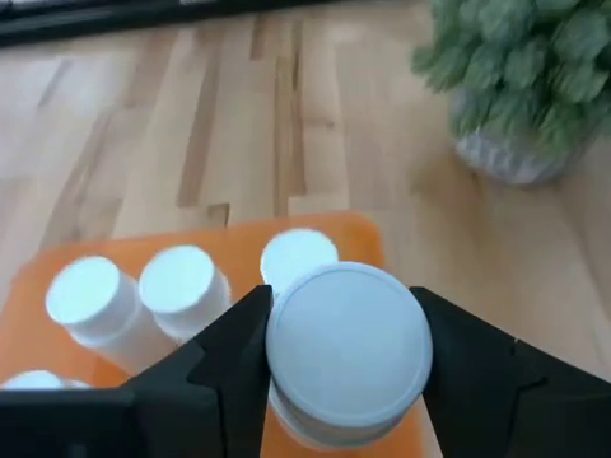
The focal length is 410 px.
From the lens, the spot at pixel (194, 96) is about 391 millimeters away.
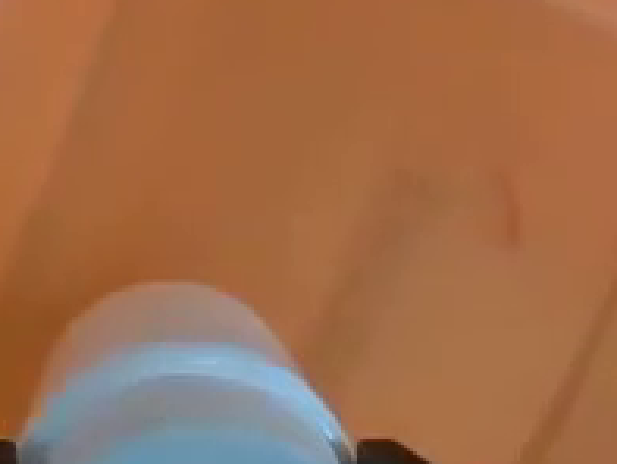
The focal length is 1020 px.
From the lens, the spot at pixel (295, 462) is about 87 millimeters away.
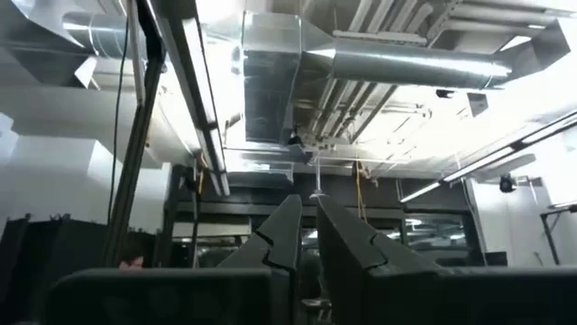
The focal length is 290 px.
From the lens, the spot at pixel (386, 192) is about 4857 millimeters away.
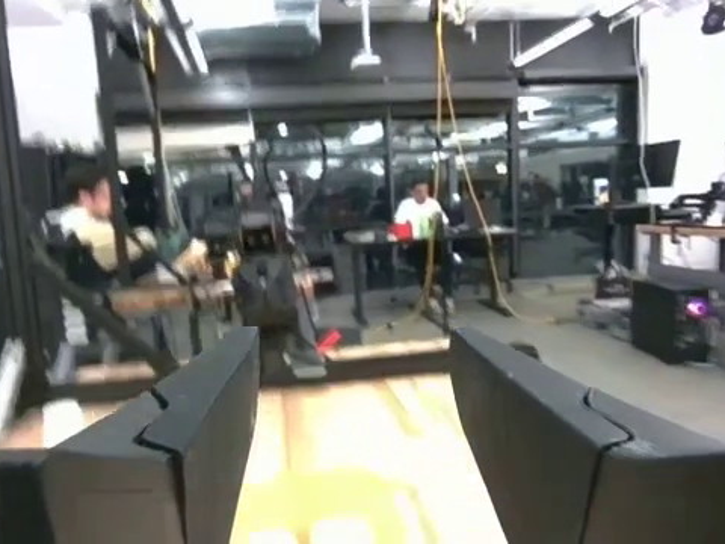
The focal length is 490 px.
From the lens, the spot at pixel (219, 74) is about 4463 millimeters away.
